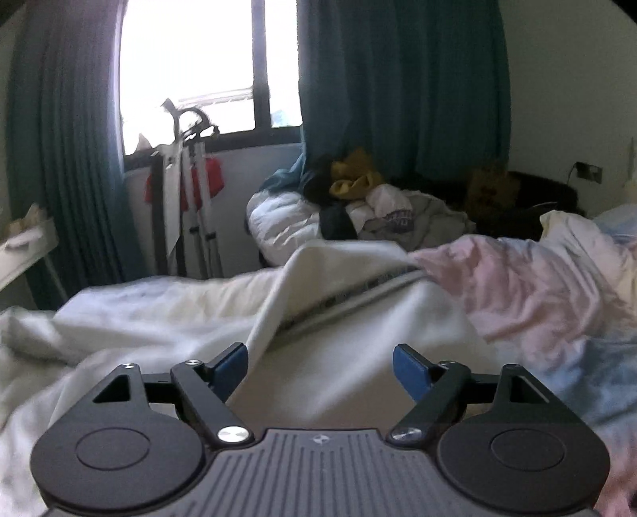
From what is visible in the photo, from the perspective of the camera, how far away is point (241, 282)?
1.694 feet

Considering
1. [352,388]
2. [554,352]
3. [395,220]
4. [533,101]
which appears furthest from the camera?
[533,101]

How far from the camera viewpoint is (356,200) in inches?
44.95

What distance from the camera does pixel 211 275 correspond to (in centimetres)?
130.7

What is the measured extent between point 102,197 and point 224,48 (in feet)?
3.562

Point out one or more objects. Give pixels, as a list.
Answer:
- window (191,72)
- folded rack (187,207)

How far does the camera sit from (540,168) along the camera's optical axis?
140.7 centimetres

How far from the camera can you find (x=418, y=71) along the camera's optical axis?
52.47 inches

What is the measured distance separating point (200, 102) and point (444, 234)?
4.819ft

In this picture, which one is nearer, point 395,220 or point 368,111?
point 395,220

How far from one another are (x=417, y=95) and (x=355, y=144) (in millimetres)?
509

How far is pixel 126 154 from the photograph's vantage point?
4.218 ft

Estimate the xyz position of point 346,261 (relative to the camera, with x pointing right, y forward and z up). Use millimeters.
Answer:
(32, 394, 23)

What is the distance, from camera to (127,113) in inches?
49.21

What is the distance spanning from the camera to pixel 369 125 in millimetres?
1422

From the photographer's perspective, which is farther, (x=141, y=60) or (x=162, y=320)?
(x=141, y=60)

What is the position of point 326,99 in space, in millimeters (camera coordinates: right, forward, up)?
(23, 1260, 870)

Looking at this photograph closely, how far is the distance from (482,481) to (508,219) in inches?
52.30
